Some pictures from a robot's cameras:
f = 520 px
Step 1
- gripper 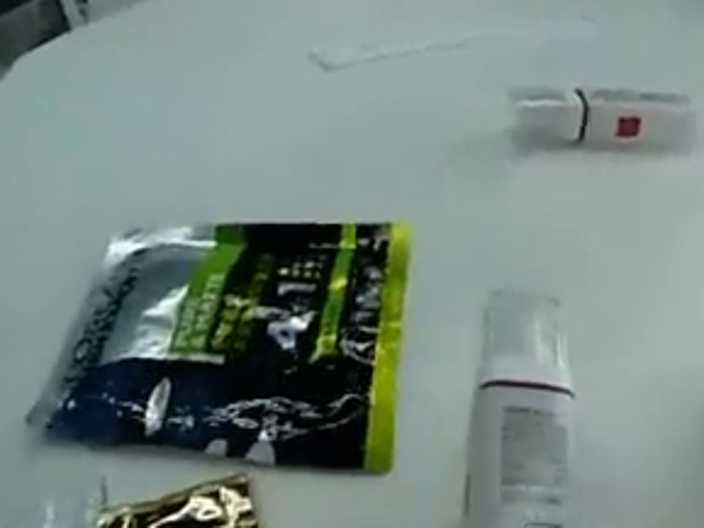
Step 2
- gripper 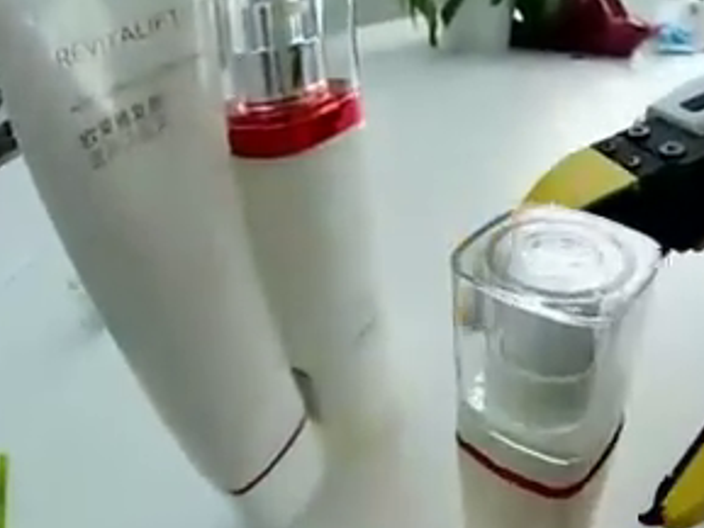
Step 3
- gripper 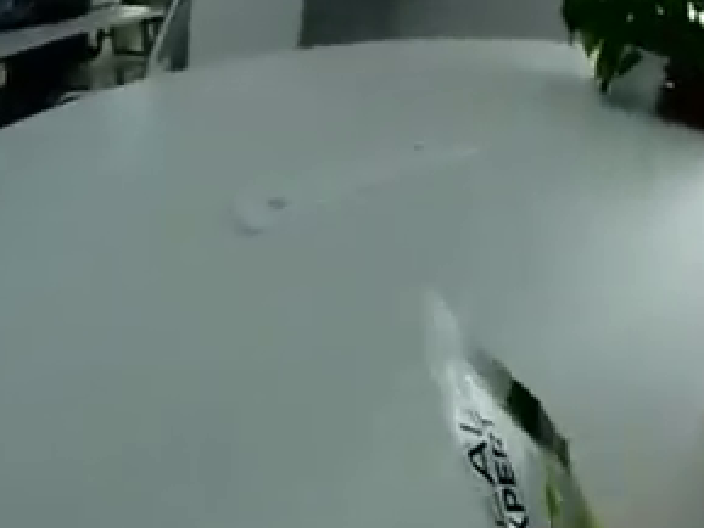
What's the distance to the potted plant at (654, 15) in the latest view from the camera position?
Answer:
0.780m
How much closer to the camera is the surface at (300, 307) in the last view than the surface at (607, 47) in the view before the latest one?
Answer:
0.499m
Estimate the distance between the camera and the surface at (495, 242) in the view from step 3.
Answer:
0.406m
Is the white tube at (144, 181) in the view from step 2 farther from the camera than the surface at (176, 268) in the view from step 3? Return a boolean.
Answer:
false
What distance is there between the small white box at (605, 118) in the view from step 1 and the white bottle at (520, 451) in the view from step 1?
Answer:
0.233m
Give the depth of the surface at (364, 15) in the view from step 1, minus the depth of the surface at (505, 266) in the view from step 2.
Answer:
0.430m
